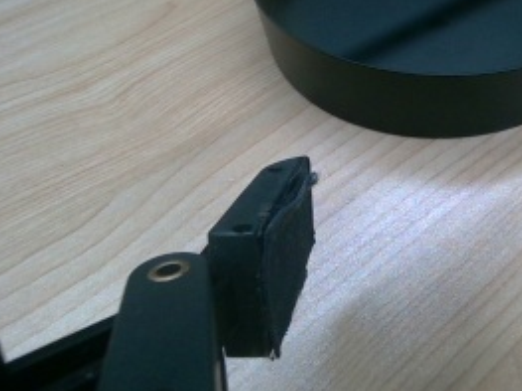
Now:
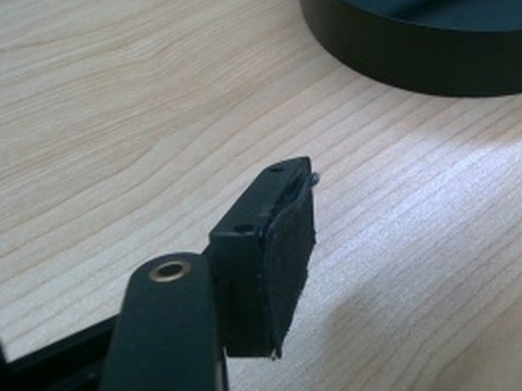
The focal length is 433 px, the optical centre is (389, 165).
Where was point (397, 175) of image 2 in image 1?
[369, 227]
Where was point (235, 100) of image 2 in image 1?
[198, 146]
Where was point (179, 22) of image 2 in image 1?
[142, 61]
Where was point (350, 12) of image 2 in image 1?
[314, 56]
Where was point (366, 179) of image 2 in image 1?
[336, 233]
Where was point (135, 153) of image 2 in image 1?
[92, 210]
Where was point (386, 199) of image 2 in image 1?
[356, 255]
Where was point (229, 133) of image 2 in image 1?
[191, 185]
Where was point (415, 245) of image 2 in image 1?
[388, 306]
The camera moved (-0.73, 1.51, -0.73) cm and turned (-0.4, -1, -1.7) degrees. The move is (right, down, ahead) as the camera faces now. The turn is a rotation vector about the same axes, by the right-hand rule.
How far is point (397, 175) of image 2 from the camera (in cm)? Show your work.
In image 1: (369, 227)
Lens distortion: small
Corrected for the turn = (369, 227) rotated by (0.4, 1, 1.7) degrees = (375, 223)
Disparity in y = 223 - 175 = 48 px
Pixels from centre = 223 - 165 = 58 px
Depth = (focal length · move down - pixels from centre · move ahead) / disparity = (433 · 1.51 - 58 · (-0.73)) / 48 = (653.83 - (-42.34)) / 48 = 696.17 / 48 = 14.5 cm
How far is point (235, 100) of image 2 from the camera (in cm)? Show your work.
In image 1: (198, 146)
Lens distortion: small
Corrected for the turn = (198, 146) rotated by (0.4, 1, 1.7) degrees = (208, 138)
Disparity in y = 138 - 100 = 38 px
Pixels from centre = 138 - 165 = -27 px
Depth = (focal length · move down - pixels from centre · move ahead) / disparity = (433 · 1.51 - (-27) · (-0.73)) / 38 = (653.83 - 19.71) / 38 = 634.12 / 38 = 16.7 cm
